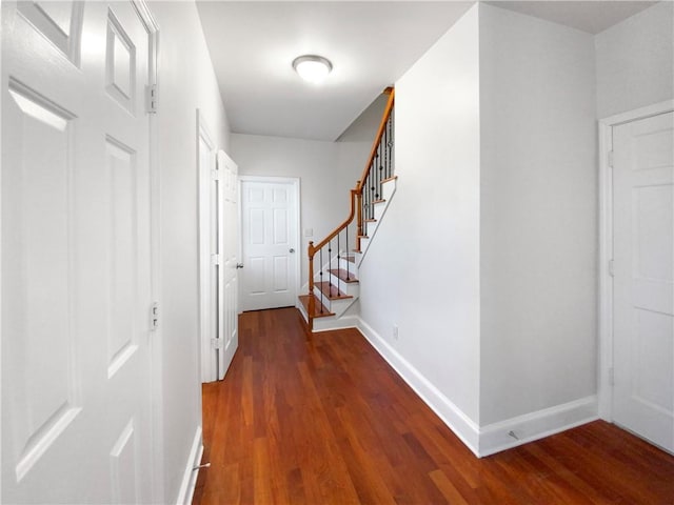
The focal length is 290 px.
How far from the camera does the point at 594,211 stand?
200cm

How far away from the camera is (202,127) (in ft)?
6.62

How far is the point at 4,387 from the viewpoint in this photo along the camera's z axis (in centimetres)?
43

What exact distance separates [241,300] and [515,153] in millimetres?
3955

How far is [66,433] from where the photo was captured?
1.90 ft

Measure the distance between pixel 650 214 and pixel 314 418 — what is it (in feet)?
8.19

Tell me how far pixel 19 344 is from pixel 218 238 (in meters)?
2.17

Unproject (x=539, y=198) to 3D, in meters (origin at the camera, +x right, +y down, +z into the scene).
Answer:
(1.28, -0.34, 1.84)

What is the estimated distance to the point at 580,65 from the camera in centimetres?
193

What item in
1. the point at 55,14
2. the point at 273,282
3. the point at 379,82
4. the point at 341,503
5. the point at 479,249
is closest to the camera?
the point at 55,14

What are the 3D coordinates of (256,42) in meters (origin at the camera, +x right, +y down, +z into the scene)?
(-0.58, -1.50, 2.08)

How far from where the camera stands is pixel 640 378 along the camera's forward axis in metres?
1.85

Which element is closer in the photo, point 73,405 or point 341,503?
point 73,405

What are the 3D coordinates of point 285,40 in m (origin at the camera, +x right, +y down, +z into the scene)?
(-0.36, -1.50, 2.06)

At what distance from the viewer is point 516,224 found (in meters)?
1.78

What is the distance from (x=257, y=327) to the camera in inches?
150

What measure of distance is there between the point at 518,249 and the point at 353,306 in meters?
2.33

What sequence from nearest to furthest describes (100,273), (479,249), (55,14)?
(55,14) < (100,273) < (479,249)

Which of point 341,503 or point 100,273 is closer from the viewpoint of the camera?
point 100,273

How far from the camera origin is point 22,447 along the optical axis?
46 cm

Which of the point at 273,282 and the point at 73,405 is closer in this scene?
the point at 73,405

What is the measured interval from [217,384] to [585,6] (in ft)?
11.9
